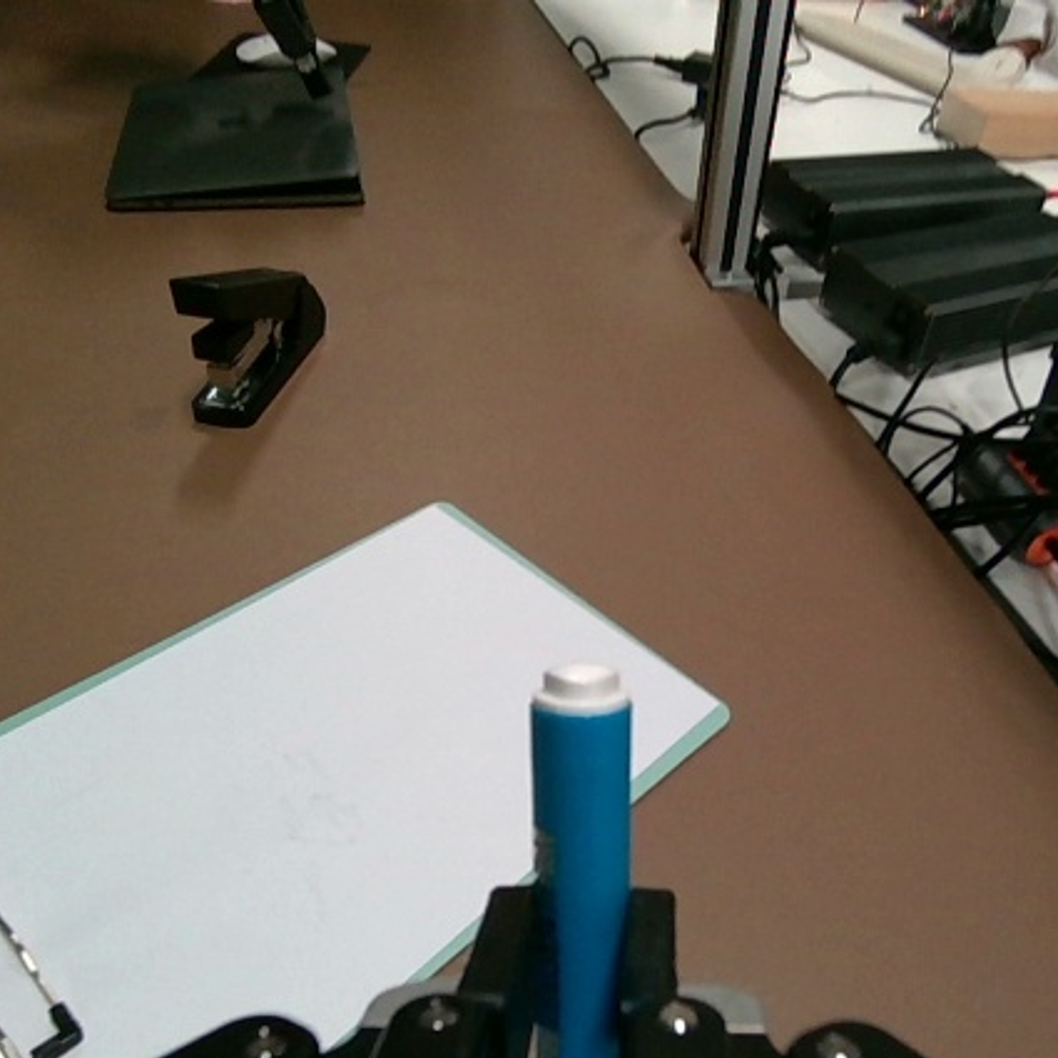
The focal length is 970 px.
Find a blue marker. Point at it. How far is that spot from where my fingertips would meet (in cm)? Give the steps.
Where the fingertips would meet: pixel (587, 952), depth: about 16.4 cm
Blue marker: pixel (581, 708), depth: about 14.7 cm
Ahead = object depth - fingertip depth = 14.7 - 16.4 = -1.7 cm
Right of the fingertips: about 0.0 cm
Down from the fingertips: about -4.4 cm
Straight-line distance = sqrt(ahead^2 + right^2 + down^2) = sqrt((-1.7)^2 + 0.0^2 + (-4.4)^2) = 4.7 cm
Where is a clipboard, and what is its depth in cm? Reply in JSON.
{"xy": [272, 815], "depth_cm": 39.8}
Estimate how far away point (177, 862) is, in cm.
37.9
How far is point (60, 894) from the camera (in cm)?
36.4
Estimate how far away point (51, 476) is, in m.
0.548
